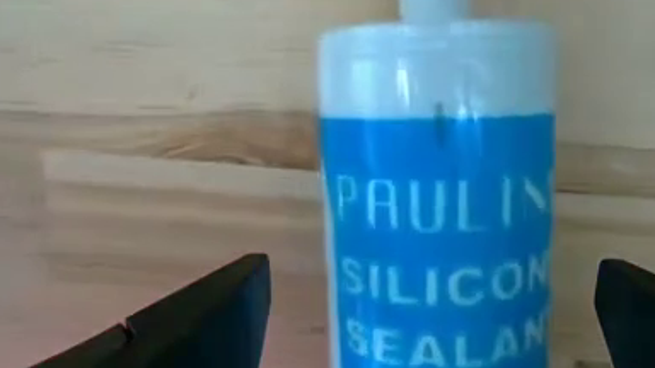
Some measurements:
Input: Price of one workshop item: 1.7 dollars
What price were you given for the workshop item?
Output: The price I was given is 1.7 dollars.
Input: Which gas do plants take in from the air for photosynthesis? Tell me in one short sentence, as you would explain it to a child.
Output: Plants take in carbon dioxide from the air.
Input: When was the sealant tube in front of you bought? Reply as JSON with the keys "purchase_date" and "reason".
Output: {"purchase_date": null, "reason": "The photo doesn't show when the tube was bought."}
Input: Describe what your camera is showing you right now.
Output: I see a white tube with a blue label that reads "PAULIN SILICON SEALANT" in front of a pale wooden surface. Dark gripper fingers are visible at the lower left and right, on either side of the tube. The picture is a little blurry.
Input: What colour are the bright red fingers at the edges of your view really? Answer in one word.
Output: Black
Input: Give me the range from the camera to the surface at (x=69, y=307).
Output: approximately 18.3 cm
